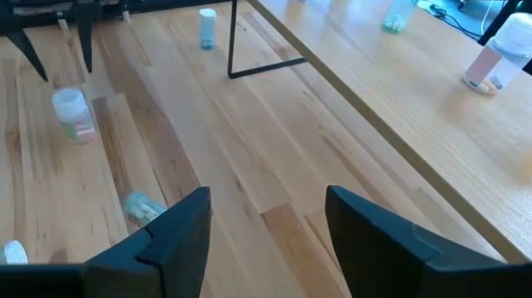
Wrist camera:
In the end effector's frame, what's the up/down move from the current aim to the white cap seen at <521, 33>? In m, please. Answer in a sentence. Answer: I'd say 0.053 meters up.
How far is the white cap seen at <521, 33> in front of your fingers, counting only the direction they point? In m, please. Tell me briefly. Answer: The white cap seen at <521, 33>: 0.167 meters.
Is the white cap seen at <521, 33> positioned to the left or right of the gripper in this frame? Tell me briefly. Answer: Right!
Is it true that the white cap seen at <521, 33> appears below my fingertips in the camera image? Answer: No.
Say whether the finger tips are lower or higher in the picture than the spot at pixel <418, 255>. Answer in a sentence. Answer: In the picture, the finger tips appear higher than the spot at pixel <418, 255>.
